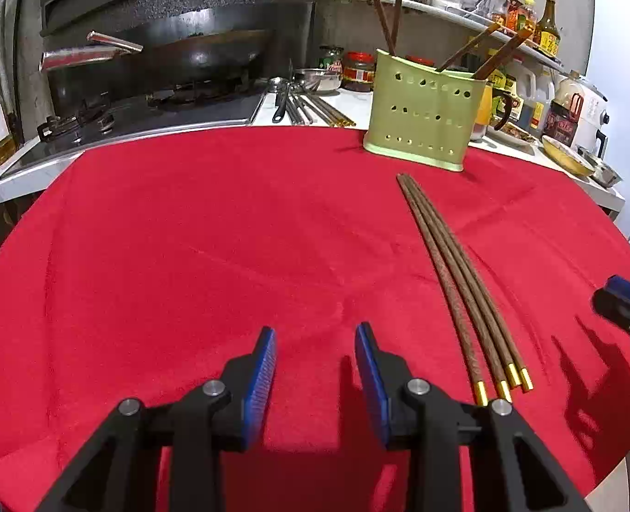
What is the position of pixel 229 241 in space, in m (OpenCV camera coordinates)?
(-0.066, -0.011, 0.212)

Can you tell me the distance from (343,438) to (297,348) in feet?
0.185

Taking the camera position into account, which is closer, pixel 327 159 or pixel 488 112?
pixel 327 159

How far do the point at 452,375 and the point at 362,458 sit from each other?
7.2 cm

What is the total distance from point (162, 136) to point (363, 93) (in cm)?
54.0

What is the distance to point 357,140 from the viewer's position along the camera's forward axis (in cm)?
37.5

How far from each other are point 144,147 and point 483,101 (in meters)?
0.579

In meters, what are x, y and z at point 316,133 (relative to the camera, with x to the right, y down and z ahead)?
(0.002, -0.178, 0.386)

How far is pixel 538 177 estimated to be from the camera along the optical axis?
38.8cm

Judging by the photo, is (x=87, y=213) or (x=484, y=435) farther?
(x=87, y=213)

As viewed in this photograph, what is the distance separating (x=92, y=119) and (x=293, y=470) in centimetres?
85.0

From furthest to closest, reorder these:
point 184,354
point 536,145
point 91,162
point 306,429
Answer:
point 536,145 → point 91,162 → point 184,354 → point 306,429

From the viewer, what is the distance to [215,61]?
42.3 cm

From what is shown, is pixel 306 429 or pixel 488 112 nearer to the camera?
pixel 306 429

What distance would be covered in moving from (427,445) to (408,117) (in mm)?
346

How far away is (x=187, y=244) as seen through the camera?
0.207 metres

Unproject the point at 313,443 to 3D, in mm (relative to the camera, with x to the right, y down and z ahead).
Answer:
(-1, 90, 115)

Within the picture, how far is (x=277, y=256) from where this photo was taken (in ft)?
0.670

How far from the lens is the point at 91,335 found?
14.1 cm

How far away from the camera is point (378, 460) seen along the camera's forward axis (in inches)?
4.28

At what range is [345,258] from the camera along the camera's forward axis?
0.676 feet

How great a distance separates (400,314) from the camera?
174 millimetres

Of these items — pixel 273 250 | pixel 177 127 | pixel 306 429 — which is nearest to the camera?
pixel 306 429
